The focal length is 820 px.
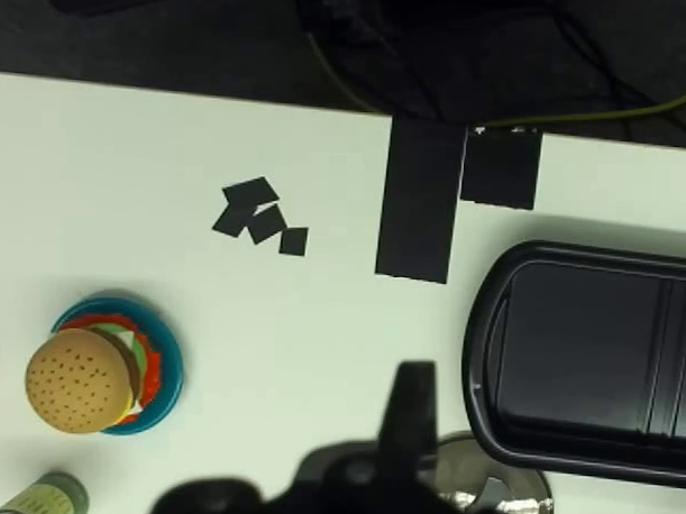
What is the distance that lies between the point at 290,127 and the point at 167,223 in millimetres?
109

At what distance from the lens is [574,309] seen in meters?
0.531

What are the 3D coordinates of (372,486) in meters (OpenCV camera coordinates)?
(0.004, 0.031, 0.112)

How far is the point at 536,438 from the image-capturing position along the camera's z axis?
1.782ft

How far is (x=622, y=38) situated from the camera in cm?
125.5

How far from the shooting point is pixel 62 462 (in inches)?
25.28

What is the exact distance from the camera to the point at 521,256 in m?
0.514

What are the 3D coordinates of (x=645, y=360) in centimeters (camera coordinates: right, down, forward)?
(20.2, 7.0, 52.7)

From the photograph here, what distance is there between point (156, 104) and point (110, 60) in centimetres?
92.6

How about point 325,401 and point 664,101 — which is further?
point 664,101

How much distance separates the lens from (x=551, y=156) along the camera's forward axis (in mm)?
525

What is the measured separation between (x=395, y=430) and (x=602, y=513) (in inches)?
19.34

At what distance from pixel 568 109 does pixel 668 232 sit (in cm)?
82.1

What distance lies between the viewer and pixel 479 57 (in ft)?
4.296

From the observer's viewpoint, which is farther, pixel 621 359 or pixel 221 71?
pixel 221 71

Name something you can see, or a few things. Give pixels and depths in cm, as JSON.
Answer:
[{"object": "black ribbed grill tray", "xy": [659, 358], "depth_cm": 52.4}, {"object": "lid", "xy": [492, 488], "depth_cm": 56.7}]

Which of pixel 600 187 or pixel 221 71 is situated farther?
pixel 221 71

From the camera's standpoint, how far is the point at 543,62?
1288 mm
